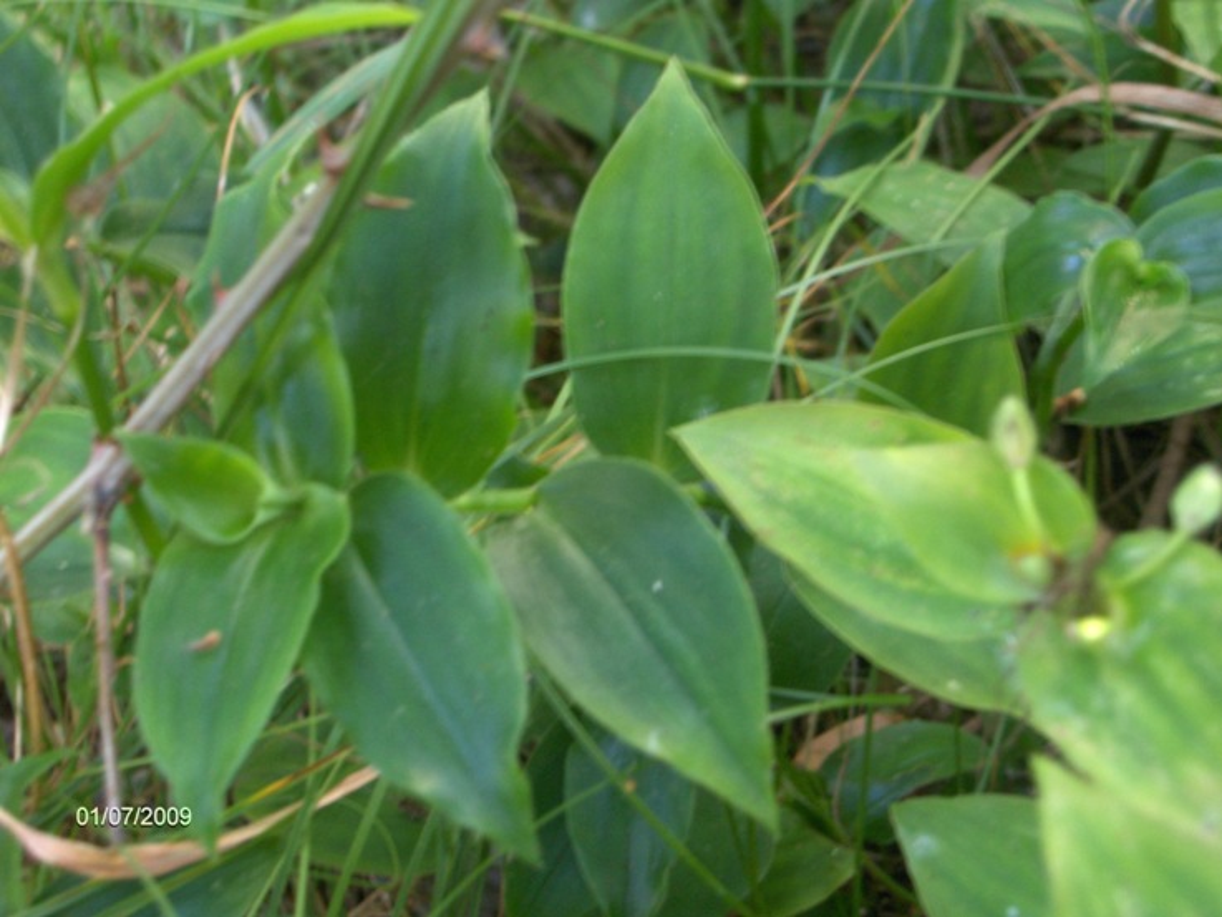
Operator: hey which is further back, the thin brown twig at <106, 647> or the small green bud at <1013, 433>
Robot: The thin brown twig.
Operator: I'd like the real length of the thin brown twig at <106, 647>, please. A rough figure will do.
Robot: 4 centimetres.
Operator: Is the breadth of the green leaf at <669, 282> smaller than 5 centimetres?
Robot: Yes.
Operator: Work out how far the green leaf at <669, 282> is from the camera's viewpoint. A rough figure will do.
Robot: 22 centimetres.
